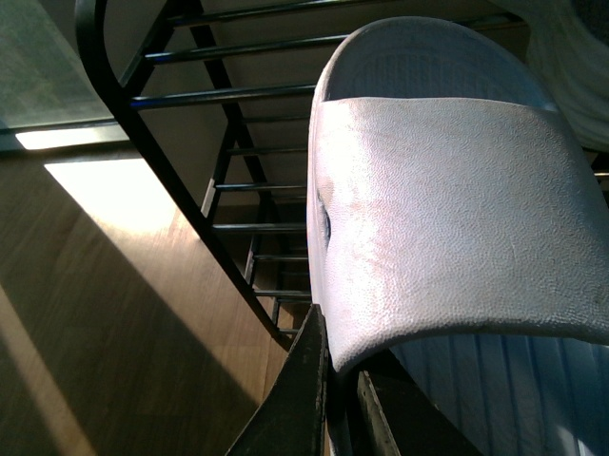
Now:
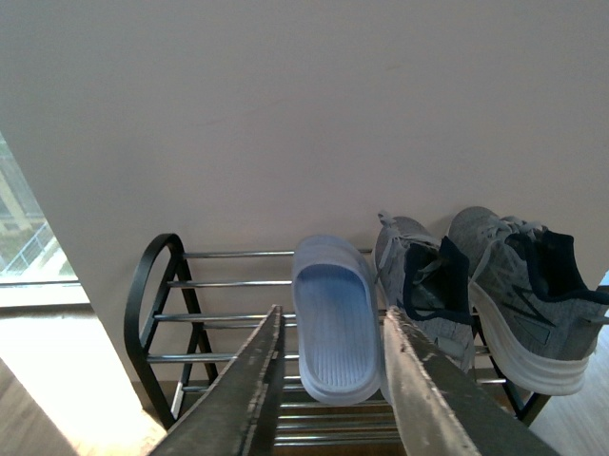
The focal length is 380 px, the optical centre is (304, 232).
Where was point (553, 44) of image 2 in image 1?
out of view
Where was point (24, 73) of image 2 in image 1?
out of view
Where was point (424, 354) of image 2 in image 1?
on the gripper
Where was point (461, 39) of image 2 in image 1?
out of view
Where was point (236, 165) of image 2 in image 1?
out of view
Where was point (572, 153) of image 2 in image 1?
out of view
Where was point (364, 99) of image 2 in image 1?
out of view
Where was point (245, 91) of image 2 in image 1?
out of view
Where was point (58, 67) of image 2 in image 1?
out of view
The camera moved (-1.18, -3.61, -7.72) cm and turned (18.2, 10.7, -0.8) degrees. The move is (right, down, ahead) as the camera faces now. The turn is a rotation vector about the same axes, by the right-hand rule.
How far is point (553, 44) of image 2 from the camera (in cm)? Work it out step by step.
In image 1: out of view, so can't triangulate
Estimated depth ≈ 43.0 cm
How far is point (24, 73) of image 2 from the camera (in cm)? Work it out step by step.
In image 1: out of view, so can't triangulate
Estimated depth ≈ 42.6 cm
